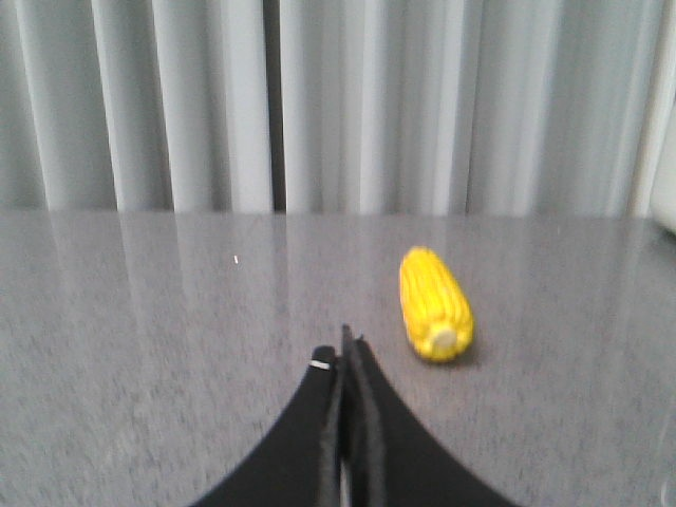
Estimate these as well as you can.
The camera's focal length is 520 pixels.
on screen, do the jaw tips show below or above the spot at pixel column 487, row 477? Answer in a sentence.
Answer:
In the image, the jaw tips are above the spot at pixel column 487, row 477.
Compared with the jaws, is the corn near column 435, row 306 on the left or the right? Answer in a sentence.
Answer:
The answer is right.
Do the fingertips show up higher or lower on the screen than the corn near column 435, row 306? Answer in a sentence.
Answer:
The fingertips are lower in the 2D image.
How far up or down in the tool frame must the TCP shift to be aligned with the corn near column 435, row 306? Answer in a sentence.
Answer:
It's 0.11 m down in the gripper's frame.
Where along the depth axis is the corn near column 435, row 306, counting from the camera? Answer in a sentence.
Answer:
I'd say 0.38 m.
